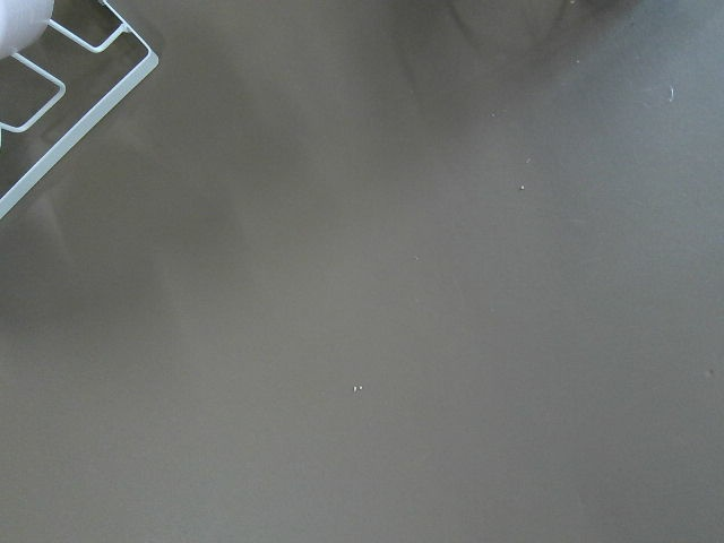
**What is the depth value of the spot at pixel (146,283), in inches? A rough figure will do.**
14 in

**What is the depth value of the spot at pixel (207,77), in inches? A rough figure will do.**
14 in

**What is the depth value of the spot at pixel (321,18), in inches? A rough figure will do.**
14 in

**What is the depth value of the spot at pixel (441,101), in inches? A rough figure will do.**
14 in

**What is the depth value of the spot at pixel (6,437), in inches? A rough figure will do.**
14 in

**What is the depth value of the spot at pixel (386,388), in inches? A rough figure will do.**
14 in

